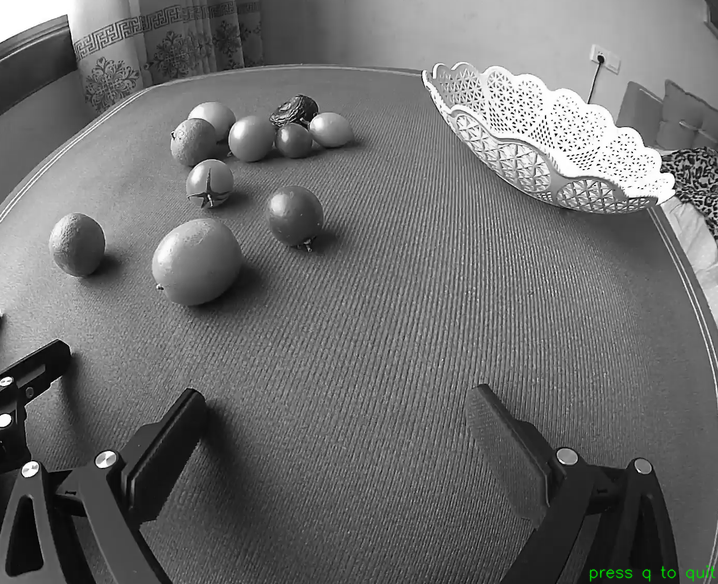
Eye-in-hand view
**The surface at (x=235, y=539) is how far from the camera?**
7.6 cm

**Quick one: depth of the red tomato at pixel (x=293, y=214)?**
13.8 cm

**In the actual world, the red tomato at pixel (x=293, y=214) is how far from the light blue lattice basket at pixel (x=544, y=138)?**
26.8 cm

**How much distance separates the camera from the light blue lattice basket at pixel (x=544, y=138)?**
24.8 cm

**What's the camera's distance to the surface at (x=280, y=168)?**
20.0 cm

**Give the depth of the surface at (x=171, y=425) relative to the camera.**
7.7 cm

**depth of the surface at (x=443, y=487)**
9.2 cm

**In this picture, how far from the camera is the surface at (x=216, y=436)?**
9.8 cm

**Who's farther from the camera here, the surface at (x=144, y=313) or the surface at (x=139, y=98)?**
The surface at (x=139, y=98)

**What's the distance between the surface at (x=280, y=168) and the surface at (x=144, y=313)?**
12.9 cm

